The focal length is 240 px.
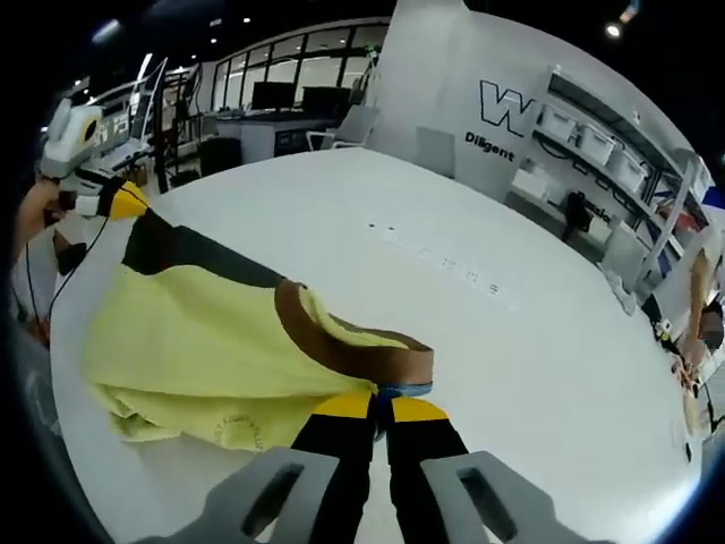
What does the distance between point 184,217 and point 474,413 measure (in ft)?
1.736

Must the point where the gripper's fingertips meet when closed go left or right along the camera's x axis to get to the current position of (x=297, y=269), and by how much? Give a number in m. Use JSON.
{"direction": "left", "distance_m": 0.110}

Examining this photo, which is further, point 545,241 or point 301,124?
point 301,124

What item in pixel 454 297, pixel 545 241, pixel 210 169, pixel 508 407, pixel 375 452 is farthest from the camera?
pixel 210 169

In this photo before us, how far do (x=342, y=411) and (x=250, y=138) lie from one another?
2.451 meters

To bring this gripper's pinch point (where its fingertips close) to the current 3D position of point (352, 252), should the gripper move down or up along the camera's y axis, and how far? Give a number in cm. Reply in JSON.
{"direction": "up", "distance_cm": 9.9}

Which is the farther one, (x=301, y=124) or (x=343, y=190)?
(x=301, y=124)

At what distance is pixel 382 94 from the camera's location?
195.5 cm

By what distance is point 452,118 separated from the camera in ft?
6.330

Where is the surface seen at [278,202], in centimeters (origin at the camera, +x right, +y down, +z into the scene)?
(-18.8, -15.5, 41.1)

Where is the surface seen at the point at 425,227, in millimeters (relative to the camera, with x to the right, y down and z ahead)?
(95, -108, 446)

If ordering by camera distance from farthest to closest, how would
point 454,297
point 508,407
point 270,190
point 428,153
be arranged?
point 428,153 → point 270,190 → point 454,297 → point 508,407

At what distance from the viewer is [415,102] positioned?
193.2cm

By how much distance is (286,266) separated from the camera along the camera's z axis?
0.285 metres

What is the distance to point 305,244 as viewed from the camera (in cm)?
32.8

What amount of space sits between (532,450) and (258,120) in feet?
8.266

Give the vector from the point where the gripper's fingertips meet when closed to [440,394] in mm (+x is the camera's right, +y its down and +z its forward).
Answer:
(49, 50, 74)

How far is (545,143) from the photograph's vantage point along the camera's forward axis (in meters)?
1.582

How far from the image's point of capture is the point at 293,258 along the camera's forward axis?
0.982ft

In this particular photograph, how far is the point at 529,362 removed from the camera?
0.248 m

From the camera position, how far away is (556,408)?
19.8cm

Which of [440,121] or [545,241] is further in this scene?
[440,121]

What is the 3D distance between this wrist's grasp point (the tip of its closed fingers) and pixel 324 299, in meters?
0.154

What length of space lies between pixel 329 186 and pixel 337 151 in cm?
43.4

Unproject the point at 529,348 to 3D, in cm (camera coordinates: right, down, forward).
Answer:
(20.7, 8.8, 26.6)

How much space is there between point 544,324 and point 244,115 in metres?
3.059

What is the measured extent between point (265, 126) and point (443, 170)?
1.590m
